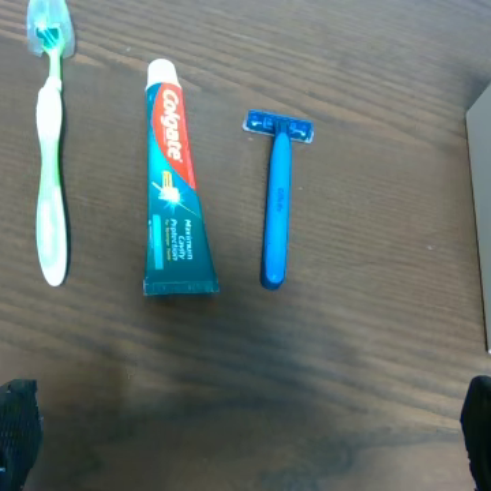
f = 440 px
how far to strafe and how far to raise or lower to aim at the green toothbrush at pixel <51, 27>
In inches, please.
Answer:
Move the gripper 4 inches to the left and 3 inches up.
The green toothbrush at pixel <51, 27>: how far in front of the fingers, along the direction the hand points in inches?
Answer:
Around 9 inches to go.
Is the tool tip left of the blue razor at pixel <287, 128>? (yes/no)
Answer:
yes
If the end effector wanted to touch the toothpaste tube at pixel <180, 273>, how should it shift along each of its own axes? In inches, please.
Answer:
The hand-frame displacement from the fingertips to the toothpaste tube at pixel <180, 273> is 1 inch to the left, 1 inch down and 4 inches forward.
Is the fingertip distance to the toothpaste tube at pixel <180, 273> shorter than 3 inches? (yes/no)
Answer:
no
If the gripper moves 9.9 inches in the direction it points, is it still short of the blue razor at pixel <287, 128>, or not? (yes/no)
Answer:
no
